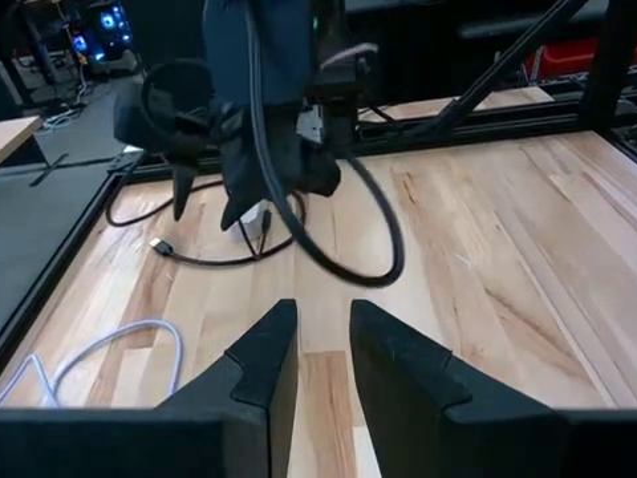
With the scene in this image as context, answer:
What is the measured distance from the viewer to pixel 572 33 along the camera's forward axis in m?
0.856

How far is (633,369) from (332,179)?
0.913 ft

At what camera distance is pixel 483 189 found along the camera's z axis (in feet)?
1.842

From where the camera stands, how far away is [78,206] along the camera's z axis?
7.569 ft

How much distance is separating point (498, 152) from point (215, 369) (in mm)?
640

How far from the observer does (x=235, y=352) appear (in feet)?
0.245

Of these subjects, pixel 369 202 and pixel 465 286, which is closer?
pixel 465 286

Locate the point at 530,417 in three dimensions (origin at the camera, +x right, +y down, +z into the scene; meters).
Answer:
(0.020, 0.017, 0.041)

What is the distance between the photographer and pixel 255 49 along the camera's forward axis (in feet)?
0.743

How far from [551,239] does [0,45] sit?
4.200 m

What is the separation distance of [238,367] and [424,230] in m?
0.460

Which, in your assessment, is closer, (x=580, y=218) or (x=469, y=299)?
(x=469, y=299)

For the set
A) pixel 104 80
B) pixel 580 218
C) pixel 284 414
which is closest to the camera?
pixel 284 414

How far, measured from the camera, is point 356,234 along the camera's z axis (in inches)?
20.22

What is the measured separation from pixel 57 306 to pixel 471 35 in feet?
2.979

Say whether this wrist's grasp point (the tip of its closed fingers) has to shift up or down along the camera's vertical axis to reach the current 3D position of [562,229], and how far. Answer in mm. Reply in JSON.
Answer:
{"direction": "up", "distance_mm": 31}

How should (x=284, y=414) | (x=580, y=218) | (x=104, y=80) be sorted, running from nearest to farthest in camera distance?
(x=284, y=414)
(x=580, y=218)
(x=104, y=80)

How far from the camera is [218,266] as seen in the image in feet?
1.619

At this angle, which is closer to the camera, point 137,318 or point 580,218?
point 137,318

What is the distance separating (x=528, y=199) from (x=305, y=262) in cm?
28.0

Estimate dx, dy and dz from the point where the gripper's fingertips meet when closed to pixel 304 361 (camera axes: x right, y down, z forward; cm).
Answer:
(-1.4, 8.8, 26.9)

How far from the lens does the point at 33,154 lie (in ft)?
9.281

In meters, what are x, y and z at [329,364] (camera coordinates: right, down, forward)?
(0.009, 0.109, 0.374)

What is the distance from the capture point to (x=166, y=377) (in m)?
0.377

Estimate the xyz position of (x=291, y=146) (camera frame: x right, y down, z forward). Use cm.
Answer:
(-2.0, -6.4, 30.0)

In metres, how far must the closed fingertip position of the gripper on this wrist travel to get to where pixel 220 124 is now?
0.251

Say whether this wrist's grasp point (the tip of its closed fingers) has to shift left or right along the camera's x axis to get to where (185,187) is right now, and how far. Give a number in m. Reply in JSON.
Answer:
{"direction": "left", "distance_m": 0.111}
